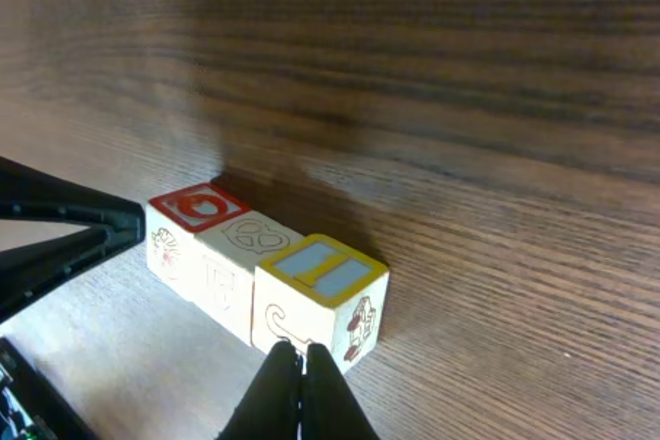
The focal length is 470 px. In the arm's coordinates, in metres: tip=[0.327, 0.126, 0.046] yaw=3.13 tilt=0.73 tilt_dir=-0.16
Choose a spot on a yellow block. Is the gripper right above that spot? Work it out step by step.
Yellow block: pixel (324, 268)
Where the gripper would land: (431, 266)
Offset right in the image: about -0.026 m
Offset up in the image: about -0.004 m
Image right, in the arm's axes = (cos(yaw), sin(yaw)) = (cos(3.13), sin(3.13)) = (-1.000, 0.012)
Image up, in the arm's axes = (-sin(yaw), cos(yaw)) = (-0.012, -1.000)
Move = offset right * image right + offset up * image up = -0.026 * (-1.000, 0.012) + (-0.004) * (-0.012, -1.000) = (0.026, 0.004) m
Goal = tip + move = (0.327, 0.126) + (0.026, 0.004) = (0.353, 0.130) m
Length of the move = sqrt(0.026^2 + 0.004^2) = 0.026 m
Lined up (within 0.02 m)? 0.026 >= 0.02, so no
